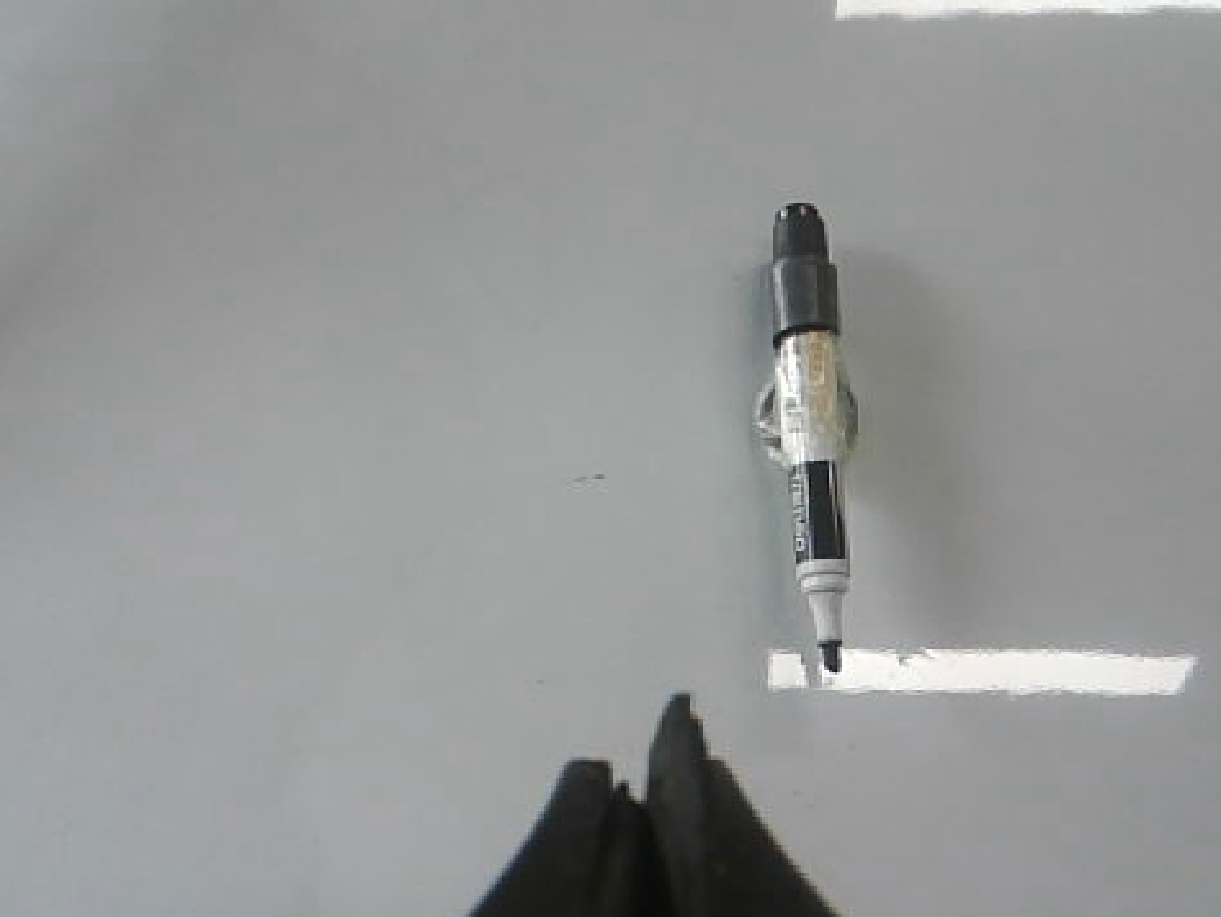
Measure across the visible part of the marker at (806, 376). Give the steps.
Physical size ≈ 12.6 cm
Edge pixels: (784, 208), (842, 639)
Apparent size = √((842 − 784)² + (639 − 208)²) = 435 px
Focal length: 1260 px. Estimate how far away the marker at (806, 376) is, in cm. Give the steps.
Distance = focal length × physical size / apparent size = 1260 × 12.6 / 435 = 36.5 cm
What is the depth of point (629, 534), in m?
0.37
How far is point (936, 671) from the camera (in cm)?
36.6
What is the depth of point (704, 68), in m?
0.40
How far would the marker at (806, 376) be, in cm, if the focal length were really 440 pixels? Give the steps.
Distance = focal length × physical size / apparent size = 440 × 12.6 / 435 = 12.7 cm
